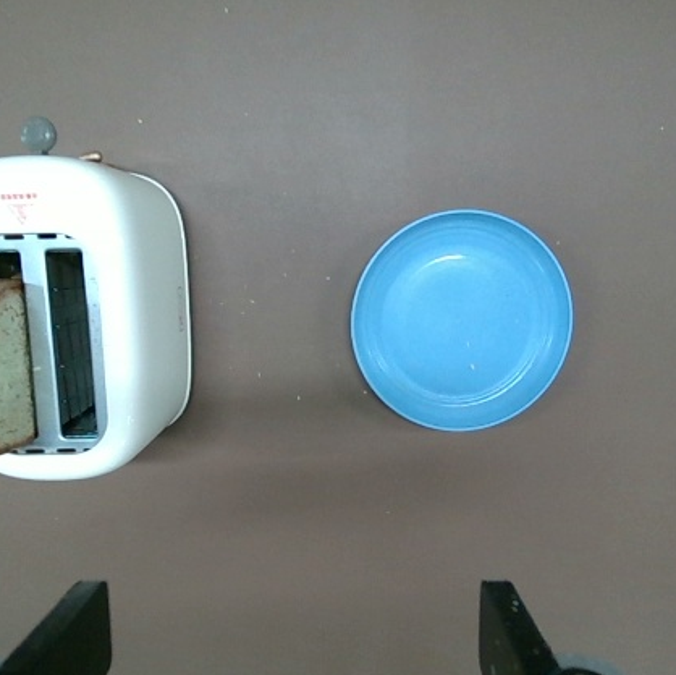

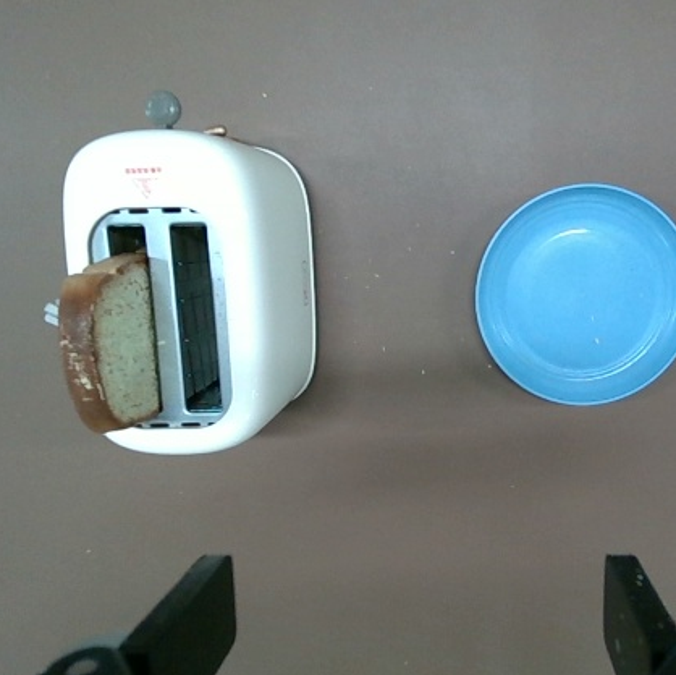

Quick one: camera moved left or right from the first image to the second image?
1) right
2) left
2
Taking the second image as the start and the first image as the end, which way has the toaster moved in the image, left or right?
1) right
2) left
2
